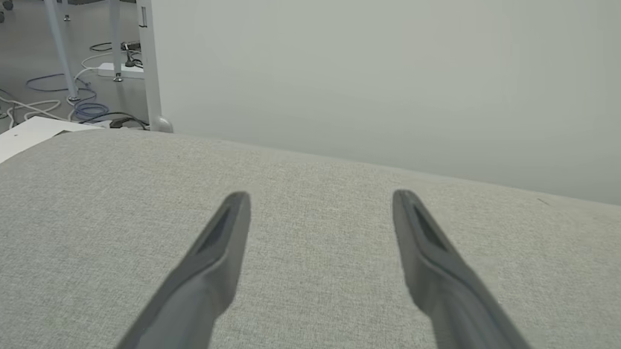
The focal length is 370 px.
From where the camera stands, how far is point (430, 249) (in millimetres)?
83

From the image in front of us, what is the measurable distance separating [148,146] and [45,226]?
162 millimetres

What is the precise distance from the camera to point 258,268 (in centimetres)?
28.2

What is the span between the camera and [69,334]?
0.728 feet

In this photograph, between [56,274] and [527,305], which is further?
[527,305]

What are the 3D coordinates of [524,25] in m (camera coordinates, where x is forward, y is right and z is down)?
(0.552, 0.327, -0.228)

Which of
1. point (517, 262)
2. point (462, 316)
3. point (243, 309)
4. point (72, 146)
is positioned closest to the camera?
point (462, 316)

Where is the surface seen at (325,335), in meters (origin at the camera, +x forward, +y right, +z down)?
(0.243, 0.010, 0.109)

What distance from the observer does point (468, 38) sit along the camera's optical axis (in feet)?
1.886

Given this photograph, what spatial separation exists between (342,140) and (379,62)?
0.530 ft

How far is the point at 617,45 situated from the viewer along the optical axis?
1.787ft

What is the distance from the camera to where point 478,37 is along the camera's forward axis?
0.571m

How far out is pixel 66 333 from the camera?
8.76 inches

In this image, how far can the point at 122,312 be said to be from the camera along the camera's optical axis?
9.41 inches

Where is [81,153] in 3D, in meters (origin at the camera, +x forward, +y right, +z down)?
(0.408, -0.261, -0.024)

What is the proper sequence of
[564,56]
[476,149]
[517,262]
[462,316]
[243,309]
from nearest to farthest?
[462,316], [243,309], [517,262], [564,56], [476,149]

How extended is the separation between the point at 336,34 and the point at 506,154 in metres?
0.379

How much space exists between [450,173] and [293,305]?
0.539 metres

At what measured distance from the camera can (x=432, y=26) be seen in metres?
0.574

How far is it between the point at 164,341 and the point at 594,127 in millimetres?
765

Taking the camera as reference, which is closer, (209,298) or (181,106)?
(209,298)

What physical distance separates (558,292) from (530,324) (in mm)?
55

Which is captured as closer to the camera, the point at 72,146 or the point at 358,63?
the point at 72,146
